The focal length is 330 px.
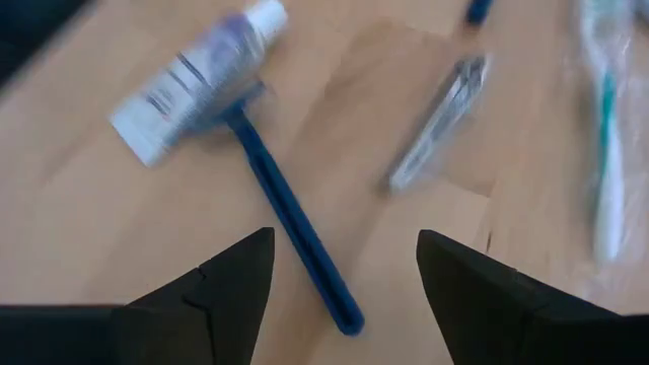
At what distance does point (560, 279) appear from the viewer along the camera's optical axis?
0.135 metres

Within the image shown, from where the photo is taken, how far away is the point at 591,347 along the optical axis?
4.6cm

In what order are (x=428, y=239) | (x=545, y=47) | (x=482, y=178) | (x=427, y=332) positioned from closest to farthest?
(x=428, y=239), (x=427, y=332), (x=482, y=178), (x=545, y=47)

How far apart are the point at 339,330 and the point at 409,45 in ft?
0.483

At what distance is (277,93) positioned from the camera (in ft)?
0.554

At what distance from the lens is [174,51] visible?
0.589 ft

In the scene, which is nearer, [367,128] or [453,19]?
[367,128]

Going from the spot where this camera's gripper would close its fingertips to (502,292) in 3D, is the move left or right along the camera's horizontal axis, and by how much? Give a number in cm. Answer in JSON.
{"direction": "right", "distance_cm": 2.5}

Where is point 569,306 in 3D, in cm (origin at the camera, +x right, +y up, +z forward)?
(4.5, -2.2, 5.9)

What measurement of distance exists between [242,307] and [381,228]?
8.1 centimetres

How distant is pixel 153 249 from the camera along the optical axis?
0.464 ft

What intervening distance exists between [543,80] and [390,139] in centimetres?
8.8

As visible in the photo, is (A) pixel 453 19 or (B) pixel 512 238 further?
(A) pixel 453 19

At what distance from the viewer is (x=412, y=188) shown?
15.0 centimetres

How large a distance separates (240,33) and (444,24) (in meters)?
0.112

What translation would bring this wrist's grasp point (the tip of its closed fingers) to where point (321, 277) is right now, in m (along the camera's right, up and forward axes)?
(-0.010, -0.019, 0.025)

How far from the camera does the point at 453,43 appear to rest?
17.9 cm

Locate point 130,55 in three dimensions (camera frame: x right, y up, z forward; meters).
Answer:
(-0.104, 0.070, 0.179)

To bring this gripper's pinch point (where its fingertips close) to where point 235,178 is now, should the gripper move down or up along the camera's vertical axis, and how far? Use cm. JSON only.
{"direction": "up", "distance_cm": 2.1}

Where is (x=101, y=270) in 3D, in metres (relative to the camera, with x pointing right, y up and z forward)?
(-0.092, -0.036, 0.139)

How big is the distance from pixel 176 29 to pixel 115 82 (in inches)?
1.76

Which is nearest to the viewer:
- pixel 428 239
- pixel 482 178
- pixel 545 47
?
pixel 428 239

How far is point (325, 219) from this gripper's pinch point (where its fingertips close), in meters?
0.037

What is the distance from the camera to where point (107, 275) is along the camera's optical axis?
0.138 meters

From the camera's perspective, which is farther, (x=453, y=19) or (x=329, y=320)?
(x=453, y=19)

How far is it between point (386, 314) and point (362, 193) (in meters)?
0.052

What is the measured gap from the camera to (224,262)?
0.079 m
